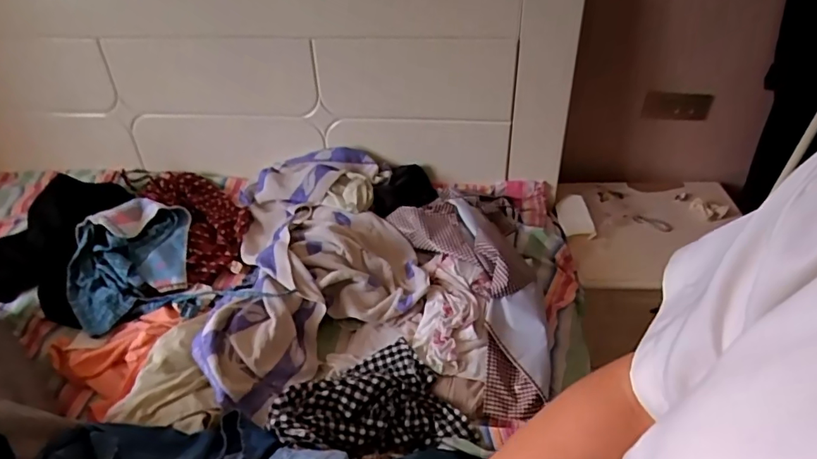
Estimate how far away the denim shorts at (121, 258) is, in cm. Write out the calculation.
Opposite edges: (103, 210), (103, 334)
Physical size ≈ 28.0 cm
Size in pixels = 334 − 210 = 124 px
Focal length ≈ 500 px
Distance = focal length × physical size / size in pixels = 500 × 28.0 / 124 = 112.9 cm
